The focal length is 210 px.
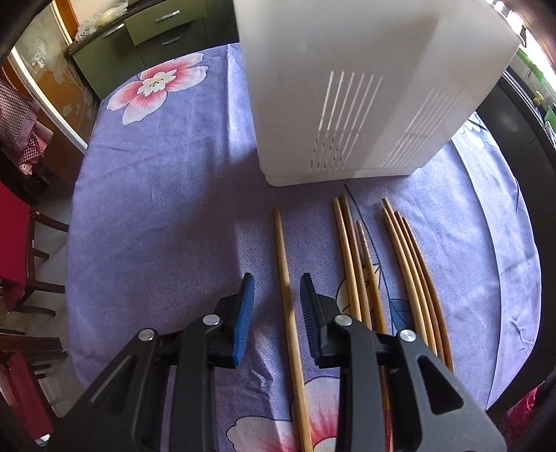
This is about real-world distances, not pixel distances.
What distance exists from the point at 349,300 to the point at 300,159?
93mm

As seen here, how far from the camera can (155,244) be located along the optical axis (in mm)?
139

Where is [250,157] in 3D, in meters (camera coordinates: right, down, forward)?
(-0.020, -0.055, 0.160)

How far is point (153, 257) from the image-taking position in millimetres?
136

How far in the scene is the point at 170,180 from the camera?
0.156m

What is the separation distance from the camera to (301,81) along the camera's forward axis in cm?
6.6

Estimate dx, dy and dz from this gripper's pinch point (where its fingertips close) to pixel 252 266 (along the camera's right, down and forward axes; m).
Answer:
(-0.015, -0.010, 0.004)

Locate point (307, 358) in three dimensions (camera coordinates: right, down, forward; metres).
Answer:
(0.019, 0.082, 0.115)

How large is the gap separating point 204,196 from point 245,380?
13.1 cm

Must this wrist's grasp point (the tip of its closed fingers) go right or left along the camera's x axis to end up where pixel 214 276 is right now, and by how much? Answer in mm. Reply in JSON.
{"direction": "left", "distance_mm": 39}

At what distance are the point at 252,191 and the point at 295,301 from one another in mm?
81

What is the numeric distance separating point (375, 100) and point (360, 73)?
18 mm

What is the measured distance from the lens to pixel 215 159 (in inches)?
6.31

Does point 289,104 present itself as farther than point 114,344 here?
No

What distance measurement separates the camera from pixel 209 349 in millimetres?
64

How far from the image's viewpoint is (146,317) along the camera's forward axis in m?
0.122

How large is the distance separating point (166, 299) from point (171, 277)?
16 millimetres

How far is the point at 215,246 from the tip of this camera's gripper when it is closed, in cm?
4.7

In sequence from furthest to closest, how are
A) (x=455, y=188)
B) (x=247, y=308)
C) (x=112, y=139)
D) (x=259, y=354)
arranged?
1. (x=112, y=139)
2. (x=455, y=188)
3. (x=259, y=354)
4. (x=247, y=308)

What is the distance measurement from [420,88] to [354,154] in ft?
0.193

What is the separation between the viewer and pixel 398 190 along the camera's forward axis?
5.96 inches

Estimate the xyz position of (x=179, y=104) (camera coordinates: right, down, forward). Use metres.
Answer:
(-0.106, -0.134, 0.188)

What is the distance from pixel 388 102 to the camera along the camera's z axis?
75 millimetres

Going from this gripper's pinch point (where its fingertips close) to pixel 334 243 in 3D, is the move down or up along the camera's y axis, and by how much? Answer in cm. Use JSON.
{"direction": "up", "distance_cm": 2.4}

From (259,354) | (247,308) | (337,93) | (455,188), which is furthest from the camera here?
(455,188)
